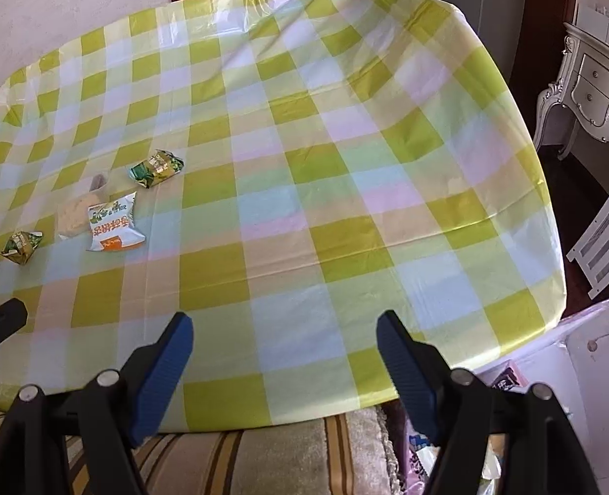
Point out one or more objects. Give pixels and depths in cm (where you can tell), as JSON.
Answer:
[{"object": "striped cushion", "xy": [237, 477], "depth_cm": 12.6}, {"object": "white-orange packet", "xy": [111, 224], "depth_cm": 23.9}, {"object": "purple-rimmed box", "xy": [604, 388]}]

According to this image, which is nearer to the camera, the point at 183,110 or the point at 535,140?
the point at 183,110

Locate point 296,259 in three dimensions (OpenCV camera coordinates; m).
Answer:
(-0.007, 0.010, 0.239)

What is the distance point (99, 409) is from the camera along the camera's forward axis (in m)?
0.06

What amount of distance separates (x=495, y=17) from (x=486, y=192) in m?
1.82

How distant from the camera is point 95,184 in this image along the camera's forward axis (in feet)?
0.98

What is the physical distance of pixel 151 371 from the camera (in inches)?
2.93

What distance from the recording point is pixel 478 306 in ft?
0.67

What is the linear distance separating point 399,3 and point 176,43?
392 mm

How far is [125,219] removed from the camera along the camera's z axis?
0.24m

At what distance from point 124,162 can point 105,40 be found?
0.33 metres

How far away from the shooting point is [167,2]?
0.50m

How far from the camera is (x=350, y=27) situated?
15.17 inches

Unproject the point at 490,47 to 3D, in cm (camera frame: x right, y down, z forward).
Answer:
(115.6, -119.0, 129.7)

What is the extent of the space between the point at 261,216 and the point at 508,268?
0.23 metres

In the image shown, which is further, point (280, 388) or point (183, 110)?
point (183, 110)

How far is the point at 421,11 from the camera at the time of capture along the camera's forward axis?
0.27 meters
